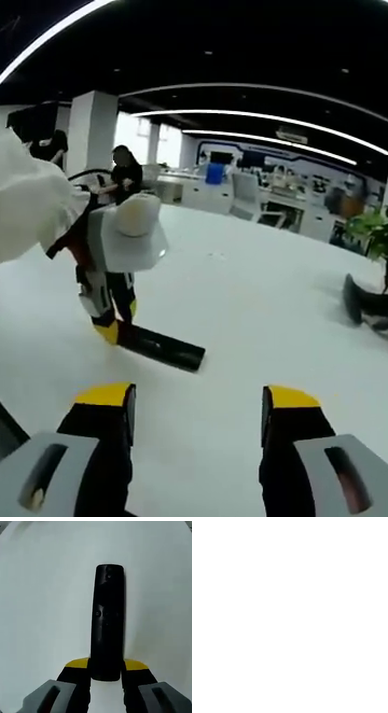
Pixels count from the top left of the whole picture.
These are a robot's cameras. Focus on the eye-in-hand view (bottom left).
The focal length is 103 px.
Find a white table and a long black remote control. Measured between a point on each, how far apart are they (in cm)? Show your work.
White table: pixel (44, 604), depth: about 14.7 cm
Long black remote control: pixel (106, 621), depth: about 11.3 cm
Gap across the image: about 10.5 cm
Depth gap = 14.7 - 11.3 = 3.4 cm
Distance = sqrt(gap across the image^2 + depth gap^2) = sqrt(10.5^2 + 3.4^2) = 11.0 cm
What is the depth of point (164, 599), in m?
0.139
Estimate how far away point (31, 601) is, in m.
0.149
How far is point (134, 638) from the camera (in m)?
0.132
